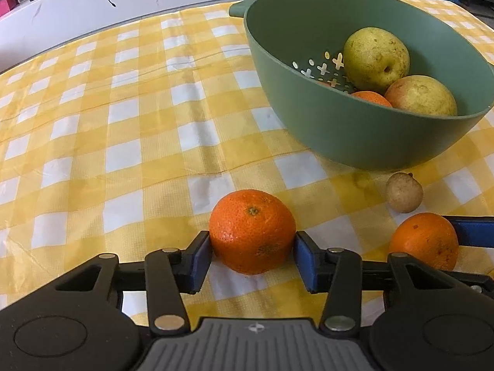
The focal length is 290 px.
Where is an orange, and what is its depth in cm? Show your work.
Pixel: (252, 230)
Endpoints: (209, 220), (292, 244)
Size in pixels = √((292 − 209)² + (244 − 220)²) = 86 px
True size ≈ 4.2 cm
Depth = focal length × true size / size in pixels = 290 × 4.2 / 86 = 14.2 cm
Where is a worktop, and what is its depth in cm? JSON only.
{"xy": [98, 142], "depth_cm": 21.3}
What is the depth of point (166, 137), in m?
0.215
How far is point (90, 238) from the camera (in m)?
0.160
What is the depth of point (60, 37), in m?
1.157
